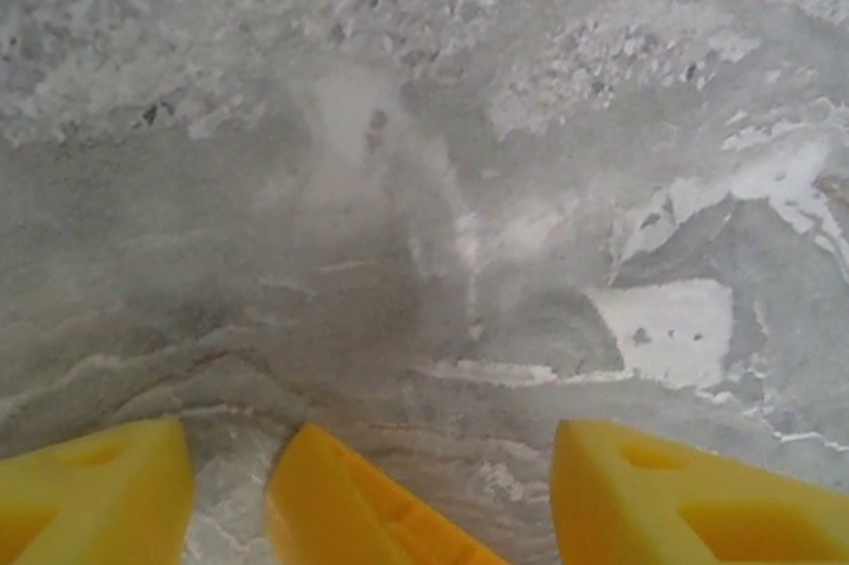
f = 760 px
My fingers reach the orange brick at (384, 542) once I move 0.2 cm right, 0.2 cm down and 1.0 cm back.
